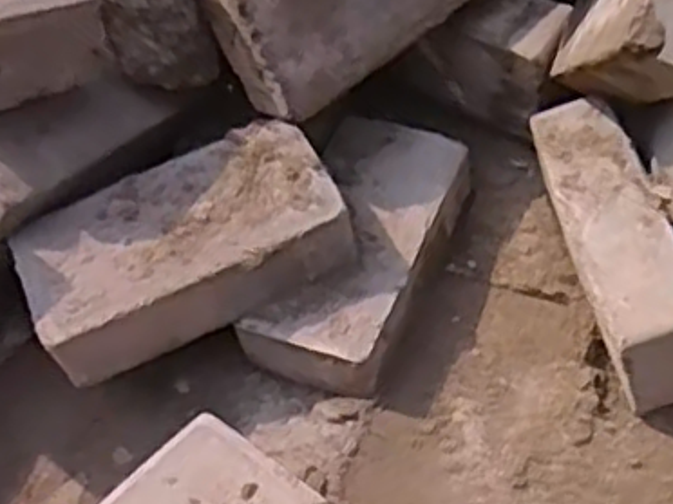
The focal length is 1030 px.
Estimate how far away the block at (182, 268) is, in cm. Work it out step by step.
Edge pixels: (32, 318), (334, 181)
True size ≈ 22.5 cm
Apparent size = √((334 - 32)² + (318 - 181)²) = 332 px
Depth = focal length × true size / apparent size = 1030 × 22.5 / 332 = 69.8 cm
